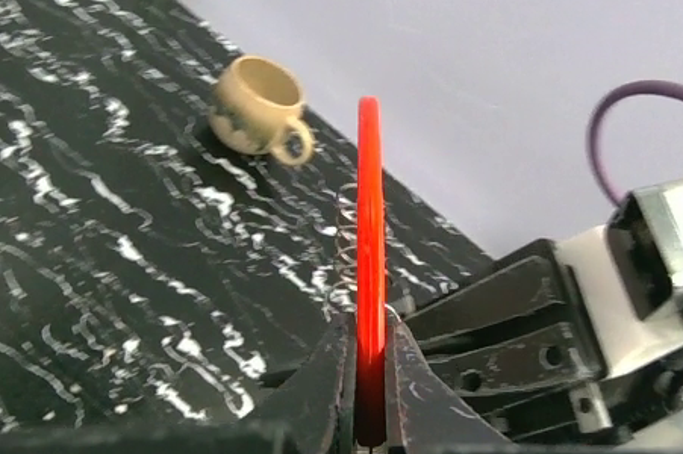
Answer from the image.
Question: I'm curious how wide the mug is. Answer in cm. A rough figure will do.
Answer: 10 centimeters

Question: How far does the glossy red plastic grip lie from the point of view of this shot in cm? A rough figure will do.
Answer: 13 centimeters

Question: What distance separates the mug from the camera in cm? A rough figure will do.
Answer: 63 centimeters

